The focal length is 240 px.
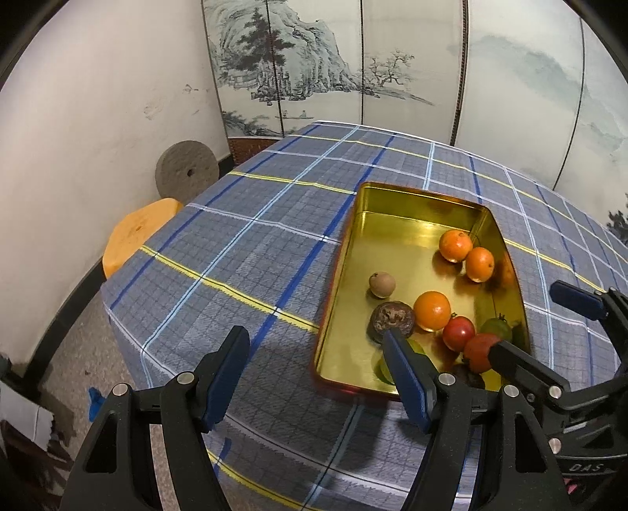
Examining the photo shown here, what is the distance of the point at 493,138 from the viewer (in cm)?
62.6

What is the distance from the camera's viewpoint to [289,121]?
1227 mm

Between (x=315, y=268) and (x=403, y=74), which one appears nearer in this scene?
(x=315, y=268)

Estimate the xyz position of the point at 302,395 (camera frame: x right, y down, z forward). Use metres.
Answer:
(-0.010, 0.103, 0.172)

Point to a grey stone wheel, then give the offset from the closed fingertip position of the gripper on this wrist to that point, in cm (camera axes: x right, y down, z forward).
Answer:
(186, 168), offset (-81.6, -65.6, 116.6)

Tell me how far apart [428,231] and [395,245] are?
56 millimetres

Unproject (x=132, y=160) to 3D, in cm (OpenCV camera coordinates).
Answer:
(-105.4, -61.1, 99.7)

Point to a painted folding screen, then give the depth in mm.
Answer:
(392, 66), 716 mm

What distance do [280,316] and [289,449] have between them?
0.12 metres

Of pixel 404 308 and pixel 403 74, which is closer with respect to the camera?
pixel 404 308

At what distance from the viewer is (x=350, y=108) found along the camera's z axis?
1014 mm

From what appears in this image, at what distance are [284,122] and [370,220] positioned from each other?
4.112 ft

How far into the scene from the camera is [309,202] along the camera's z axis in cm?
33.9

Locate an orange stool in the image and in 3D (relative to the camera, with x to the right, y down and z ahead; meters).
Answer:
(133, 232), at (-0.575, -0.106, 0.602)

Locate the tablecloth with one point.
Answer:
(251,251)

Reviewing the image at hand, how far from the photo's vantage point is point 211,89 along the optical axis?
1226 mm

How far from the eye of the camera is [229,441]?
14.5 centimetres

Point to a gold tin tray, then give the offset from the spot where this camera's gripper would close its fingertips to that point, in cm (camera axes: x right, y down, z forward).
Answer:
[397,196], offset (10.4, -12.2, 15.2)

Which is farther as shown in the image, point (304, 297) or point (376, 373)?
point (304, 297)

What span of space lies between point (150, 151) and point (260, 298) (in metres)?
1.45

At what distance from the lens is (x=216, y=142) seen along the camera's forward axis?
4.868ft

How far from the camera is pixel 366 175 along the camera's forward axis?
388 mm
